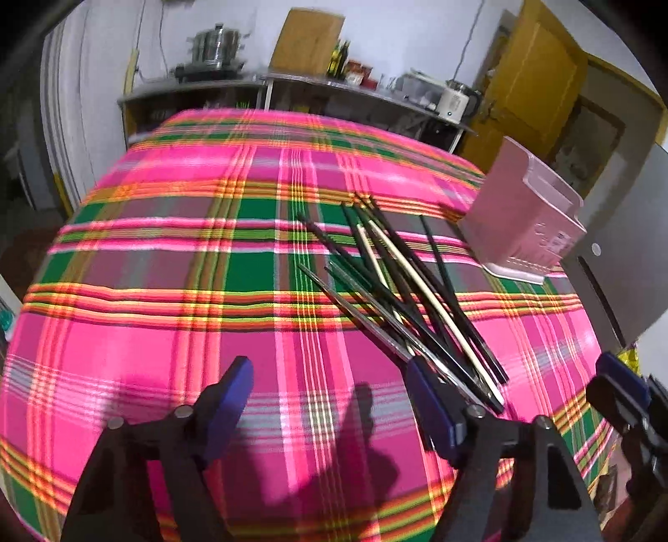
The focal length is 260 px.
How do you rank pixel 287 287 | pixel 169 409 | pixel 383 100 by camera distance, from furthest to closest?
pixel 383 100, pixel 287 287, pixel 169 409

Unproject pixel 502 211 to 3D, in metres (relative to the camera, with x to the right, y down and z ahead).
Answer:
(0.189, -0.089, 0.227)

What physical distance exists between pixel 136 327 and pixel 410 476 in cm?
19.4

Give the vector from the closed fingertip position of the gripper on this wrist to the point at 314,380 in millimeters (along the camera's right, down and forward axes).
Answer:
(-9, 17, 14)

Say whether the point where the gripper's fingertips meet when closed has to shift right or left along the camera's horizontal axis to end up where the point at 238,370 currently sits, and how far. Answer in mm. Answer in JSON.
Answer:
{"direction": "left", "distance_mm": 39}

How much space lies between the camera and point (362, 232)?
0.756 feet

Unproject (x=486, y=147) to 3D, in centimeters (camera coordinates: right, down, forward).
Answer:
(98.2, -91.5, 121.2)

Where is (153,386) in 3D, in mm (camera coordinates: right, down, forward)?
(-102, 55, 114)

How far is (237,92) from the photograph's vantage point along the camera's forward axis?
84.4cm

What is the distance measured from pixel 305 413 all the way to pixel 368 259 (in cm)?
13.1

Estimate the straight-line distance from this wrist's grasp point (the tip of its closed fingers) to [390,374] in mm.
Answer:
50

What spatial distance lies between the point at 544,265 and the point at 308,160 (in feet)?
1.139

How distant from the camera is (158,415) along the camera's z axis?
0.106 m

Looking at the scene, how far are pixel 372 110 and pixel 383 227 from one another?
56.76 inches

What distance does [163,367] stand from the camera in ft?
0.403

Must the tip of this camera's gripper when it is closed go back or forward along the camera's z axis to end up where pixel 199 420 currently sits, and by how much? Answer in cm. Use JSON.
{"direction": "back", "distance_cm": 6.1}

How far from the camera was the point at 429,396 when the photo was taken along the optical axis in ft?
0.290

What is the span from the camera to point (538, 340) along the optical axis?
0.211 meters

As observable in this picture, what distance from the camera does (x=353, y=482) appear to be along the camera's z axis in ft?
0.366

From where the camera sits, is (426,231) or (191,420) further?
(426,231)

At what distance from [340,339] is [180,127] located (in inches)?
17.53

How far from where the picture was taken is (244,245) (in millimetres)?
192

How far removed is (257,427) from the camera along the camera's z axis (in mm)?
120

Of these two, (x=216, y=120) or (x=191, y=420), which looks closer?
(x=191, y=420)

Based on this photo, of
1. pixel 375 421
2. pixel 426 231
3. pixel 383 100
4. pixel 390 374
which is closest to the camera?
pixel 375 421

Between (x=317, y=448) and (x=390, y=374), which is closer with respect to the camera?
(x=317, y=448)

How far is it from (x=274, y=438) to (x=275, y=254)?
0.432ft
